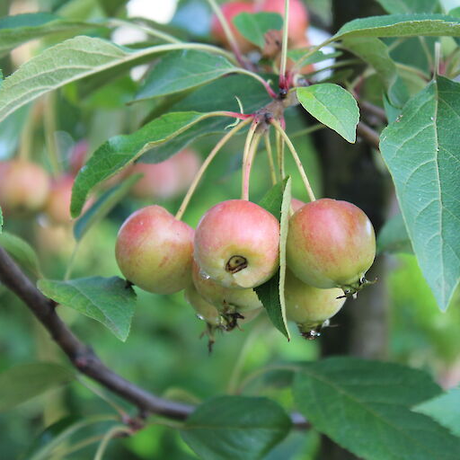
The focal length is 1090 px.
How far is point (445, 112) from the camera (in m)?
0.372
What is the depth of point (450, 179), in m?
0.348
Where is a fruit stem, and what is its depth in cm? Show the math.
Position in the image: (206, 166)
Edge pixels: (175, 217), (247, 119)
Apparent size = √((247 − 175)² + (217 − 119)²) = 122 px
Real size ≈ 4.3 cm
Depth = focal length × real size ÷ apparent size = 1090 × 4.3 ÷ 122 = 38.4 cm
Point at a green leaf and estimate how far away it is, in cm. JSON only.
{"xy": [52, 77], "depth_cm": 39.3}
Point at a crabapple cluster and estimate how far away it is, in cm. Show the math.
Position in the image: (250, 258)
Edge pixels: (115, 254), (372, 261)
Apparent size = √((372 − 115)² + (261 − 254)²) = 257 px
Real size ≈ 8.4 cm
Depth = focal length × real size ÷ apparent size = 1090 × 8.4 ÷ 257 = 35.6 cm
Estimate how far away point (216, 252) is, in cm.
35.2
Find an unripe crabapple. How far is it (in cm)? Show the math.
Position in the image: (331, 244)
Edge pixels: (306, 204), (358, 289)
Apparent size = √((358 − 306)² + (289 − 204)²) = 100 px
Real size ≈ 3.2 cm
Depth = focal length × real size ÷ apparent size = 1090 × 3.2 ÷ 100 = 34.9 cm
